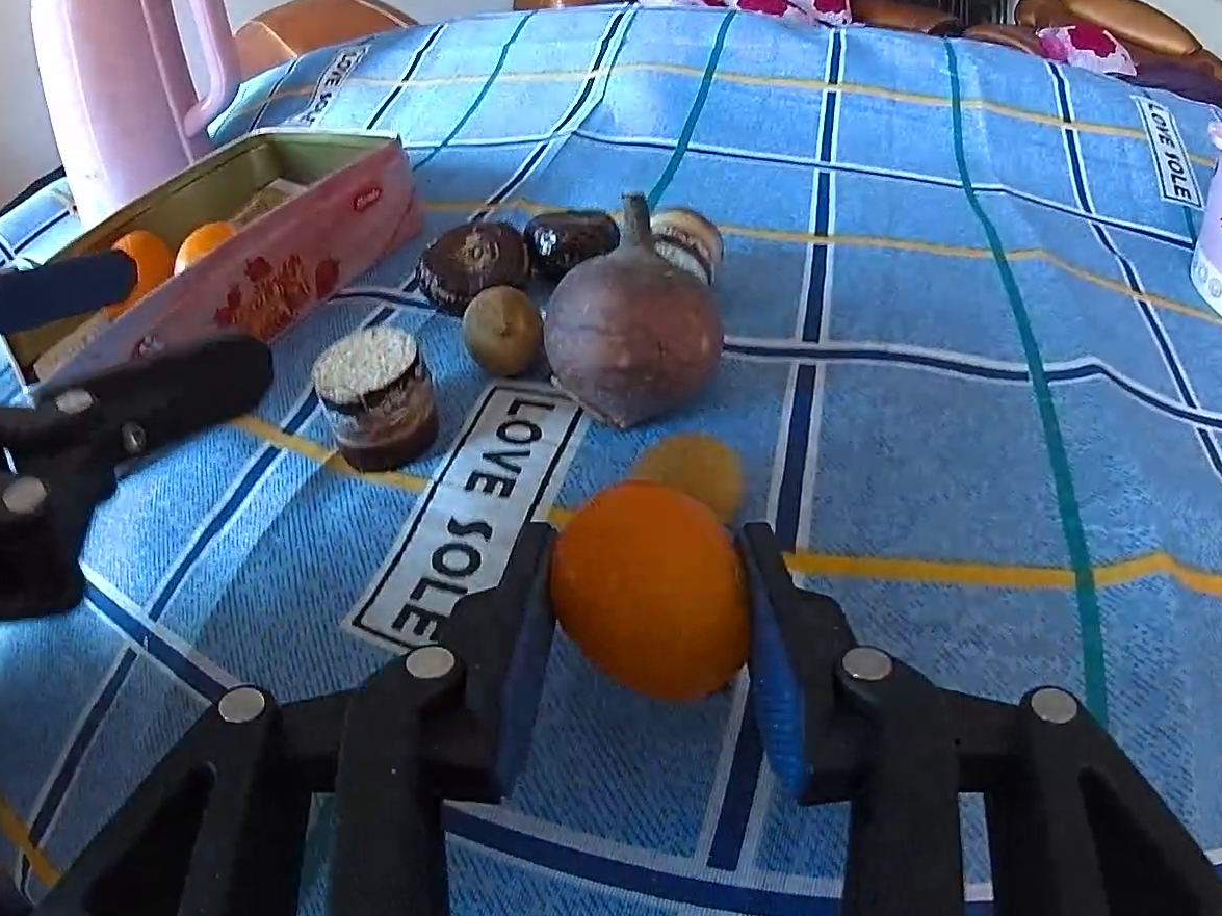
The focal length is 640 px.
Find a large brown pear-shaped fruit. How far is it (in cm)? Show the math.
Location: (630, 322)
Endpoints: (572, 269), (711, 376)
Apparent span = sqrt((711 - 572)**2 + (376 - 269)**2) = 175 px
Real span ~ 4.7 cm
Distance = focal length * real span / apparent span = 640 * 4.7 / 175 = 17.2 cm
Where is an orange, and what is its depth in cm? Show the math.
Location: (647, 576)
Endpoints: (583, 651), (729, 535)
Apparent span = sqrt((729 - 583)**2 + (651 - 535)**2) = 186 px
Real span ~ 3.1 cm
Distance = focal length * real span / apparent span = 640 * 3.1 / 186 = 10.7 cm
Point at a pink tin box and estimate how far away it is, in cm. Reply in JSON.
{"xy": [353, 210], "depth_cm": 24.4}
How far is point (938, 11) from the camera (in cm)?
279.6
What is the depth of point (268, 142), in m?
0.321
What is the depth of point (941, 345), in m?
0.195
